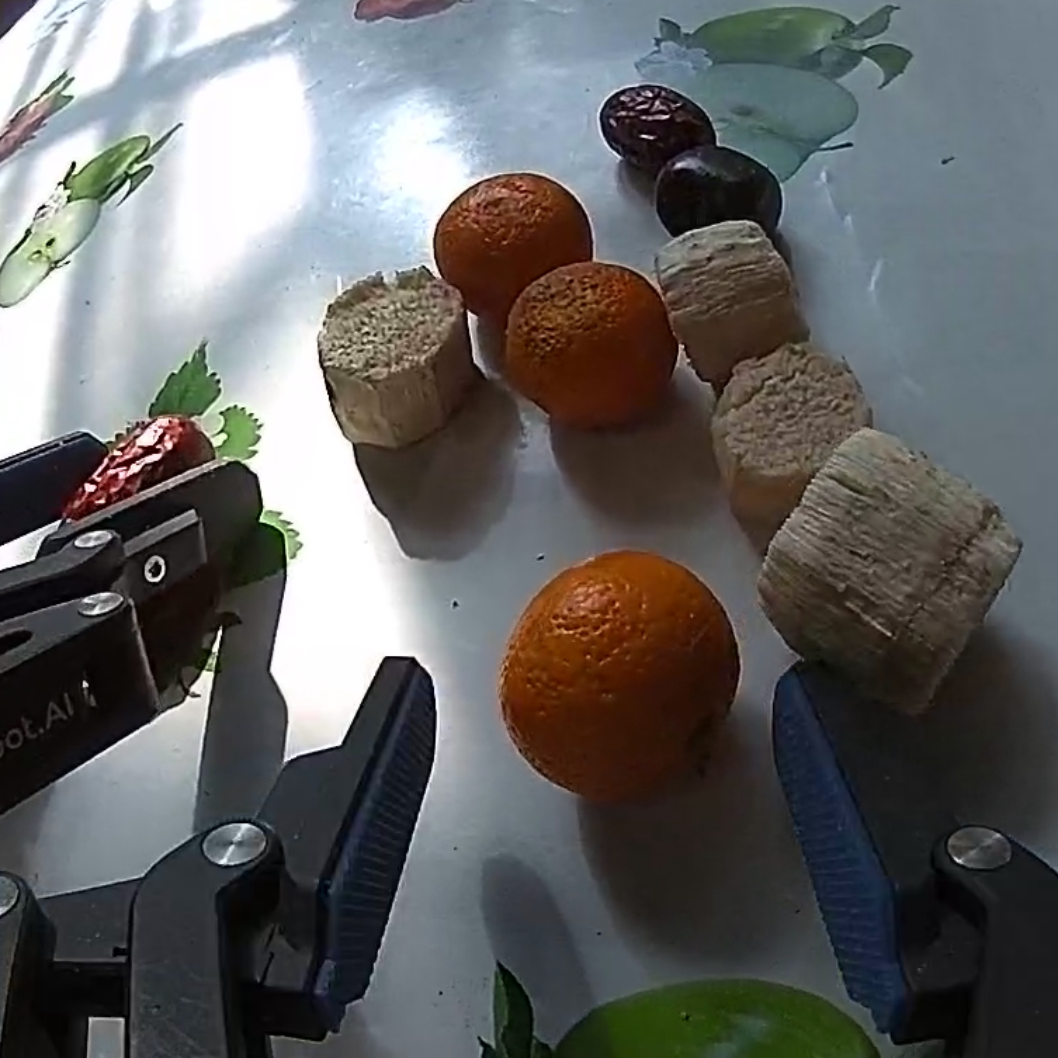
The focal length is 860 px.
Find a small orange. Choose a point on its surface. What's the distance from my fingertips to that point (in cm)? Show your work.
Where the fingertips would meet: pixel (605, 692), depth ≈ 12.9 cm
Small orange: pixel (623, 654), depth ≈ 10.7 cm
Forward = object depth - fingertip depth = 10.7 - 12.9 = -2.2 cm
Right of the fingertips ≈ 0.2 cm
Down from the fingertips ≈ -1.1 cm
Total distance = sqrt(forward^2 + right^2 + down^2) = sqrt((-2.2)^2 + 0.2^2 + (-1.1)^2) = 2.5 cm
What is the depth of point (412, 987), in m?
0.116
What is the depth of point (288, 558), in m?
0.168
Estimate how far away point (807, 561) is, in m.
0.111
